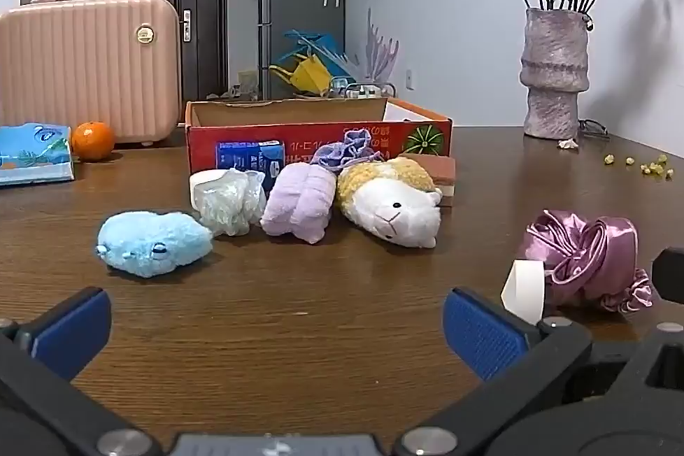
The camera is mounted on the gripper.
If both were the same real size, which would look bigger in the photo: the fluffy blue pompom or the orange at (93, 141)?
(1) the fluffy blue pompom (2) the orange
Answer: 1
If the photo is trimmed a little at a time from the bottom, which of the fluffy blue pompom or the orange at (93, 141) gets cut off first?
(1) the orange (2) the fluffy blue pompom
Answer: 2
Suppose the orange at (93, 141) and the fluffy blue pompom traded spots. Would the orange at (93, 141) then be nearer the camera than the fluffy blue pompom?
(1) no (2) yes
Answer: 2
